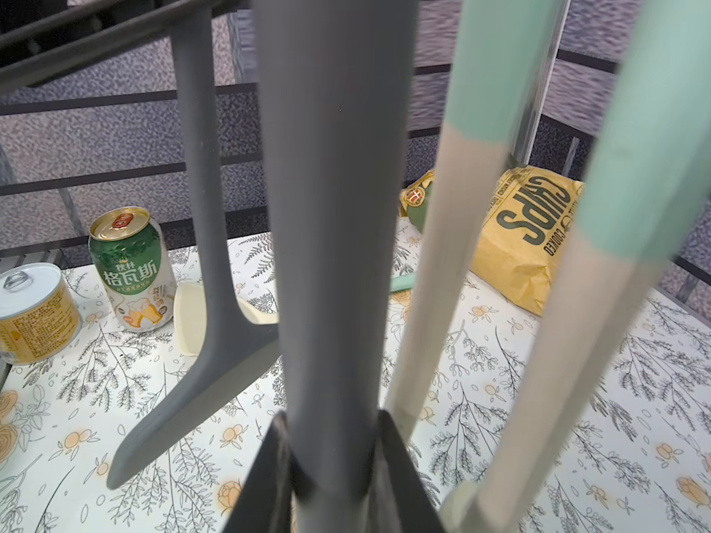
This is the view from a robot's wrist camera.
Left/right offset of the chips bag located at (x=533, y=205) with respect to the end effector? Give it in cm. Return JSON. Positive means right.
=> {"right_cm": 24}
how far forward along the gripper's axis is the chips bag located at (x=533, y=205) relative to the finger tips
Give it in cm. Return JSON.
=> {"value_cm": 35}
